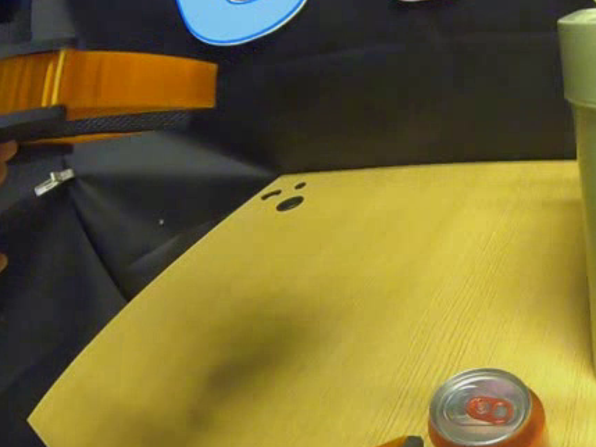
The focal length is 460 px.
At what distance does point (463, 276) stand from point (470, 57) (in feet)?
1.13

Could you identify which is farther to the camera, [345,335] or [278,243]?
[278,243]

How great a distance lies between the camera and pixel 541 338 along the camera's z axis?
320mm

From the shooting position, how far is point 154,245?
40.34 inches

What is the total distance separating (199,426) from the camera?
0.41 m

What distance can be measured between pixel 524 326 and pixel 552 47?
405mm

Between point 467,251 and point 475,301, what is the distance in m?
0.10

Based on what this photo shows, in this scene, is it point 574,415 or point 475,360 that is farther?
point 475,360

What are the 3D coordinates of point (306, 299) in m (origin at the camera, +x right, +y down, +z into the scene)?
(0.008, 0.100, 0.532)

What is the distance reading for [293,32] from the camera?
0.65m

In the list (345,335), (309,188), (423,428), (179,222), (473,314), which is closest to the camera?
(423,428)

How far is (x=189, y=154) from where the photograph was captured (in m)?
0.93

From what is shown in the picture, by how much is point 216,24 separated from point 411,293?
0.57 meters

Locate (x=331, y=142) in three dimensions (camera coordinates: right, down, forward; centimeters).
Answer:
(5.4, -16.3, 80.0)

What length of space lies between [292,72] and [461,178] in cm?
35.0

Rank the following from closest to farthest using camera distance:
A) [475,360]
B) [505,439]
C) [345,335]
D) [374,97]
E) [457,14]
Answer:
[505,439] < [475,360] < [345,335] < [457,14] < [374,97]

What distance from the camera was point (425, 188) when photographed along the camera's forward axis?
67.3 cm

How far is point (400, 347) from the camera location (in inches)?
15.37

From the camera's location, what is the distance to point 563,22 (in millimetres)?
155

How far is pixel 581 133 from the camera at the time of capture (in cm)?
17.5

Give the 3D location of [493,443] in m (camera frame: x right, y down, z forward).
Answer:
(0.077, 0.111, 0.160)

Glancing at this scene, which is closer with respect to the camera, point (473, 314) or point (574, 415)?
point (574, 415)

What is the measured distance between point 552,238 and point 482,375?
321mm
